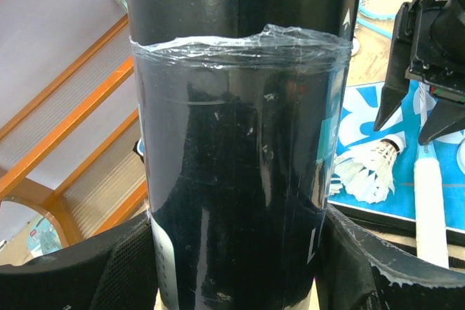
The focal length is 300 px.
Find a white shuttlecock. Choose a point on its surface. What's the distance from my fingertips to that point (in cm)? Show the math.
Where the fingertips would meet: at (247, 207), depth ≈ 14.8 cm
White shuttlecock: at (362, 169), depth ≈ 34.4 cm
Ahead = object depth - fingertip depth = 34.4 - 14.8 = 19.6 cm
Right of the fingertips ≈ 12.2 cm
Down from the fingertips ≈ -1.0 cm
Total distance = √(ahead² + right² + down²) = √(19.6² + 12.2² + (-1.0)²) = 23.1 cm
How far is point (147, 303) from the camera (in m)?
0.12
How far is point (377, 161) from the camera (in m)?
0.32
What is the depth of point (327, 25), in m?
0.08
